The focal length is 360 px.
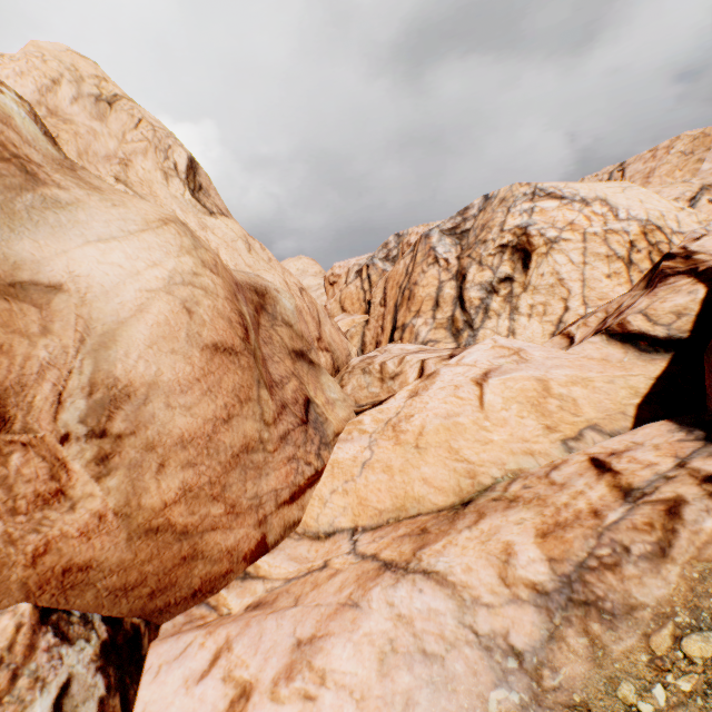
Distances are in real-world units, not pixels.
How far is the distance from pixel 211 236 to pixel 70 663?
11.7 meters

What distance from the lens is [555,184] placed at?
809 inches

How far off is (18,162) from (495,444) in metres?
10.1

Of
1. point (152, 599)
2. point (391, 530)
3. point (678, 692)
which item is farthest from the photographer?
point (391, 530)

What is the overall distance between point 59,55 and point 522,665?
20.5m

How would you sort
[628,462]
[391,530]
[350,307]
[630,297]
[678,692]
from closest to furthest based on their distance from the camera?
1. [678,692]
2. [628,462]
3. [391,530]
4. [630,297]
5. [350,307]

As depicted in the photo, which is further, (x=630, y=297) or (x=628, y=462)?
(x=630, y=297)

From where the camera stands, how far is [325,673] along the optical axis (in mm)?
4656

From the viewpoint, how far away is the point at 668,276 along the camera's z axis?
30.3 feet

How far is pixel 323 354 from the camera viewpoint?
13.8 metres

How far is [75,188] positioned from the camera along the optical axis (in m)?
6.21

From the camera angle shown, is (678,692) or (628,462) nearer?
(678,692)

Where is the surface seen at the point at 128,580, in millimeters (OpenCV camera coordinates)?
(-3445, 3394, 5391)

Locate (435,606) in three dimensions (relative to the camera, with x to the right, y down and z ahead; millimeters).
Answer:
(1091, 3441, 4883)

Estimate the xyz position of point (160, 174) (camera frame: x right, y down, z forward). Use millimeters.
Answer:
(-7061, -6578, 12875)

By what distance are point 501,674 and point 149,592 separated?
5.23 meters

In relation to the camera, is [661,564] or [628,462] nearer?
[661,564]

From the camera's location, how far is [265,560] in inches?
286

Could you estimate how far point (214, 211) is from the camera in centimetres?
1431

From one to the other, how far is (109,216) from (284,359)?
15.3ft

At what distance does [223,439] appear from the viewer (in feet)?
20.7

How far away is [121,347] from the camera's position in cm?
535

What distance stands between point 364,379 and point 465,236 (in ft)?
57.9
